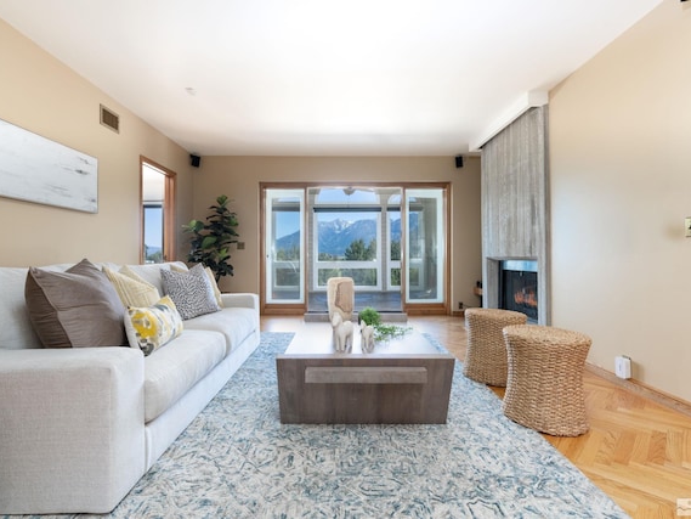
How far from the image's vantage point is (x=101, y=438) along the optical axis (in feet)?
4.36

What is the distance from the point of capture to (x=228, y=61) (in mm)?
2952

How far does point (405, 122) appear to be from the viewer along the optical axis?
4.22 m

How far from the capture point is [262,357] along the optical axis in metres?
3.31

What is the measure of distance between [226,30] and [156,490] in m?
2.69

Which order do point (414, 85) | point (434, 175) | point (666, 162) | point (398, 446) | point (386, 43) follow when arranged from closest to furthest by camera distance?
point (398, 446)
point (666, 162)
point (386, 43)
point (414, 85)
point (434, 175)

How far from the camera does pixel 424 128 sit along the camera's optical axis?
4.42 metres

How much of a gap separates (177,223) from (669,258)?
5.34 meters

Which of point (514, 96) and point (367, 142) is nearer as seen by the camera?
point (514, 96)

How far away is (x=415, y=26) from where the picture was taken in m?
2.42

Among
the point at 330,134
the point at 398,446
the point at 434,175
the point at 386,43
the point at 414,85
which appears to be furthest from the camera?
the point at 434,175

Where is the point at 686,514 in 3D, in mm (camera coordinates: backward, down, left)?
(-1263, 916, -1227)

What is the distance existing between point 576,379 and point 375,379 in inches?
41.6

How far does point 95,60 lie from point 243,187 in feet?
9.31

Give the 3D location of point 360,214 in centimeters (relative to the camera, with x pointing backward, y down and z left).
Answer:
(-714, -88, -30)

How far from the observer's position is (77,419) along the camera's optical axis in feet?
4.34

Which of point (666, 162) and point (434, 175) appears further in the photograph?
point (434, 175)

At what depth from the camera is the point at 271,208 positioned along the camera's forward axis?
6.13 meters

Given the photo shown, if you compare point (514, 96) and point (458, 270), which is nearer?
point (514, 96)

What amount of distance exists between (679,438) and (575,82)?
8.86ft

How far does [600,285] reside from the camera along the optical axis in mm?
2711

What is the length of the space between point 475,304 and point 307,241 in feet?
9.31

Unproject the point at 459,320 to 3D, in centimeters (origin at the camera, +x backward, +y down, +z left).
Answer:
(-531, 89, -168)
